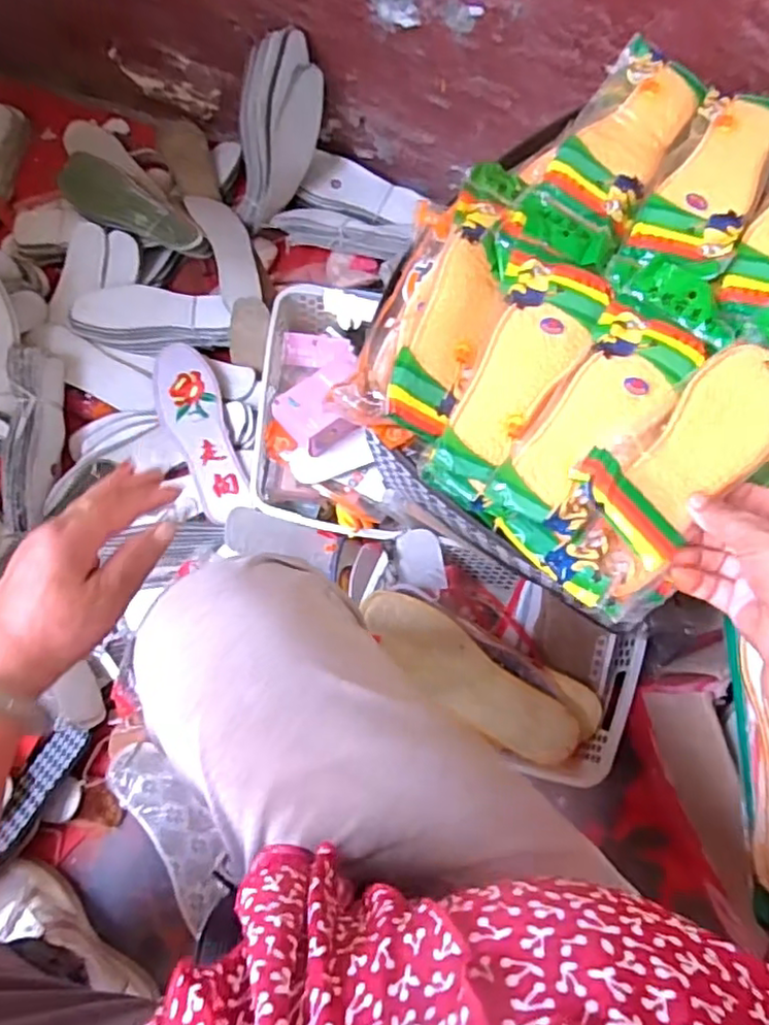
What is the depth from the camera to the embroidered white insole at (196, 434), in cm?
81.0
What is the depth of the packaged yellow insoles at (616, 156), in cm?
52.2
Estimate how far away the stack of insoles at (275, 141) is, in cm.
84.2
